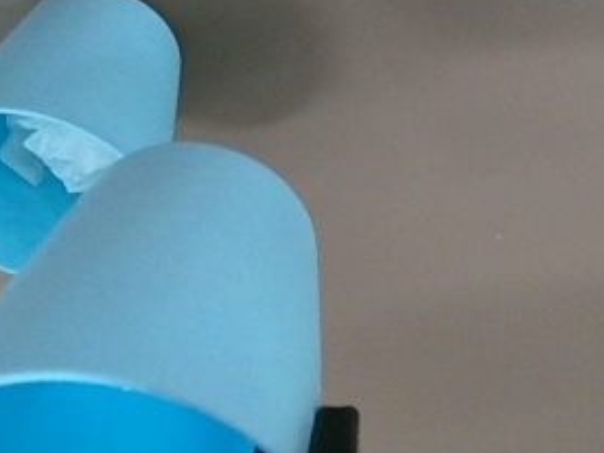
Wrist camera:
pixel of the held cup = (134, 364)
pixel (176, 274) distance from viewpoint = 15.4 cm
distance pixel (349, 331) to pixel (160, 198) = 28.4 cm
